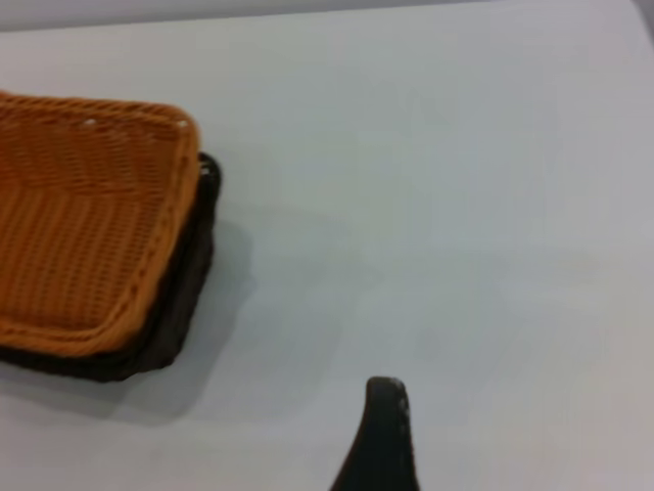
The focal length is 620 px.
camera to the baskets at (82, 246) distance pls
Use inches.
20.2 inches

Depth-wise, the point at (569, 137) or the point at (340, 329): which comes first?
the point at (340, 329)

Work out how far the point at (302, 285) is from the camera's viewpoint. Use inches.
21.2 inches

